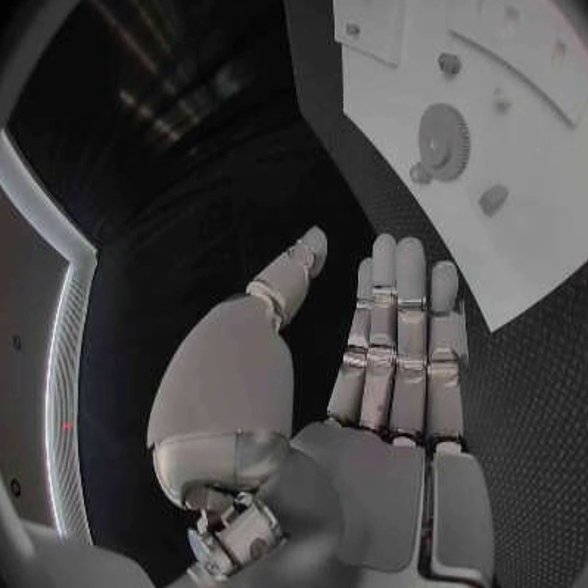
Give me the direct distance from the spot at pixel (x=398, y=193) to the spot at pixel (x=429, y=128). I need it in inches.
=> 5.2 inches
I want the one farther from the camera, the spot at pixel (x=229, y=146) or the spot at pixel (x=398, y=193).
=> The spot at pixel (x=229, y=146)
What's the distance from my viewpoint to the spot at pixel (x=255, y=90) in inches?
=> 38.9 inches
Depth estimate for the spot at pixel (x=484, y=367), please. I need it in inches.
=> 6.5 inches
